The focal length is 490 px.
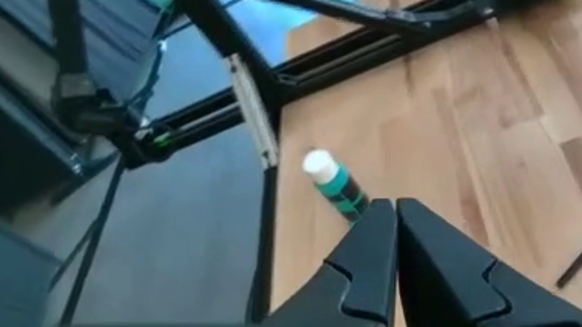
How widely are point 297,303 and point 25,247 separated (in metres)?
2.454

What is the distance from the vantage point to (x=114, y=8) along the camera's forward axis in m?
3.048

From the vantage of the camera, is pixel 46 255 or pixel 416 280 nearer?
pixel 416 280

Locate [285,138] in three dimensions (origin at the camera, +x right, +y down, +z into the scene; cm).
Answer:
(-0.5, -3.4, 65.7)

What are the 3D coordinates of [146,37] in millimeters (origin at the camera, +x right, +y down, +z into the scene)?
(-899, -802, 3166)

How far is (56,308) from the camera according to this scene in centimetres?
214.0

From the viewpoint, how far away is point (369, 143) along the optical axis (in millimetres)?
570

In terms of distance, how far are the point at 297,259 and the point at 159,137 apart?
0.373 m

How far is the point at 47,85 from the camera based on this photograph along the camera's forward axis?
2675mm

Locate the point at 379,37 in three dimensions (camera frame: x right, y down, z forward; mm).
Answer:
(122, -174, 652)

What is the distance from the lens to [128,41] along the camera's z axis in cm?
301.5

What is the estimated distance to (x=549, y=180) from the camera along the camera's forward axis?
41.9 cm

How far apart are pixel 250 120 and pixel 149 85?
2.464 m

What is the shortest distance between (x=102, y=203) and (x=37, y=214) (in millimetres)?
513

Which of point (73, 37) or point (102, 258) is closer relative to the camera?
point (73, 37)

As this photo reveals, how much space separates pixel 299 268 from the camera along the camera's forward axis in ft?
1.701

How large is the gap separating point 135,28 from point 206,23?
2742 millimetres

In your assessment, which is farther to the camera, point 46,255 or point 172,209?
point 46,255

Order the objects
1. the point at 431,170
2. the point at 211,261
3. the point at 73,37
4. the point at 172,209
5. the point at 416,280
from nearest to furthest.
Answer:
the point at 416,280 → the point at 431,170 → the point at 73,37 → the point at 211,261 → the point at 172,209

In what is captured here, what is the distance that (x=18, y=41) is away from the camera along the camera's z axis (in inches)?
100.11

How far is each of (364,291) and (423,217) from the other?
0.031 meters

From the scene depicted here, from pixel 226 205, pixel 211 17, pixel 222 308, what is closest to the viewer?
pixel 211 17

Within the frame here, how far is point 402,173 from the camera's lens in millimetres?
516
